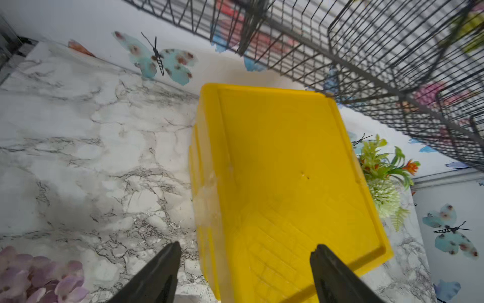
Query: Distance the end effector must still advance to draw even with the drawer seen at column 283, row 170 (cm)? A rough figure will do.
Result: about 8 cm
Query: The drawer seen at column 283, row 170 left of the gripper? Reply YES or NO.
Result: NO
